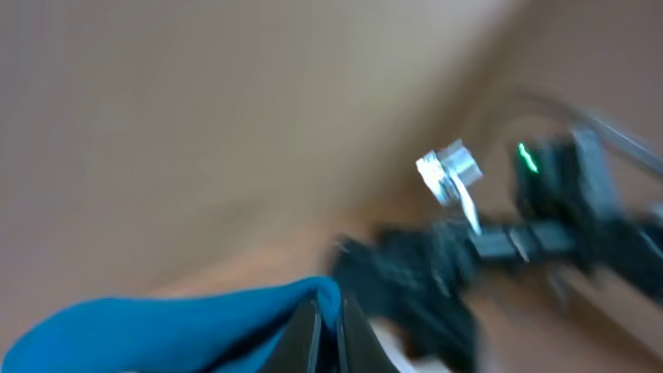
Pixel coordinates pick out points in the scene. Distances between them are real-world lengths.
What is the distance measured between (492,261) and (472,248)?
0.02 m

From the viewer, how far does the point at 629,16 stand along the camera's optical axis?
57.7 cm

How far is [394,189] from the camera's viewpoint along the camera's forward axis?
812 mm

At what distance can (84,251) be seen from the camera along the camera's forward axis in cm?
38.3

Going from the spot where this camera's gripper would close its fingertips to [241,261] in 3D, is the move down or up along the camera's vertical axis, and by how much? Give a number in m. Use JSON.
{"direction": "down", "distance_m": 0.101}

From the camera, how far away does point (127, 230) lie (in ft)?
1.32

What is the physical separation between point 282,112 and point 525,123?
0.60 metres

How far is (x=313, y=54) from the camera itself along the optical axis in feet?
1.30

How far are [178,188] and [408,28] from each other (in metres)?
0.37

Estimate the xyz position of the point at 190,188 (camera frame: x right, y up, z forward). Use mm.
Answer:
(-178, -1, 419)

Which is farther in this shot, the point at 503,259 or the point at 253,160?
the point at 253,160

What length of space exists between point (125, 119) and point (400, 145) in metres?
0.50

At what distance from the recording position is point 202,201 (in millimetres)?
447

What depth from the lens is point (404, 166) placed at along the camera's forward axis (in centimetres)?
76.3

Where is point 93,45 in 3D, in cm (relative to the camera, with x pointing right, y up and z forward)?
(-18.6, 11.1, 26.0)

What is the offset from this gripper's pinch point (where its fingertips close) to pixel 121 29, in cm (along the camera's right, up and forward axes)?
(-16.6, 15.9, 16.9)

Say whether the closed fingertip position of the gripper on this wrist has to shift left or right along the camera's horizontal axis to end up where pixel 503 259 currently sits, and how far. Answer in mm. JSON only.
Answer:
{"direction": "right", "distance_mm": 164}

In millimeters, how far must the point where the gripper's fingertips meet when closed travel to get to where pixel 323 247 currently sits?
609

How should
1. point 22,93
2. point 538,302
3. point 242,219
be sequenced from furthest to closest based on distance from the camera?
point 538,302, point 242,219, point 22,93

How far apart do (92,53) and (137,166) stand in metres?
0.12

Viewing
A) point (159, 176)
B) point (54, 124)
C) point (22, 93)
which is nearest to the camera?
point (22, 93)

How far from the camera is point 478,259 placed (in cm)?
32.1

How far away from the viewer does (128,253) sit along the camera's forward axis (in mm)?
428

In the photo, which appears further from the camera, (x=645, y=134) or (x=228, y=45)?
(x=645, y=134)

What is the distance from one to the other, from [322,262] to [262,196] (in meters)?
0.22

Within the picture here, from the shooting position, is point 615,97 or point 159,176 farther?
point 615,97

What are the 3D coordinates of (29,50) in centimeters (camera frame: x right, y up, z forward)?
(-21.8, 9.8, 23.9)
